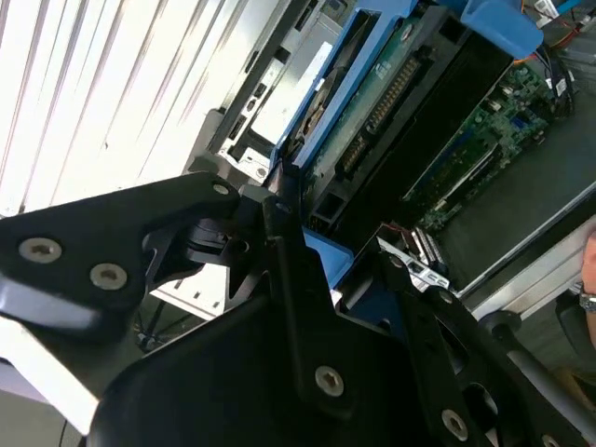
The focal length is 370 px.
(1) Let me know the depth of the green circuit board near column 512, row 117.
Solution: 0.476 metres
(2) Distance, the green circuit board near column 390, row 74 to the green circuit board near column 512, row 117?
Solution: 0.445 metres
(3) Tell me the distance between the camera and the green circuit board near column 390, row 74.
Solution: 0.119 metres
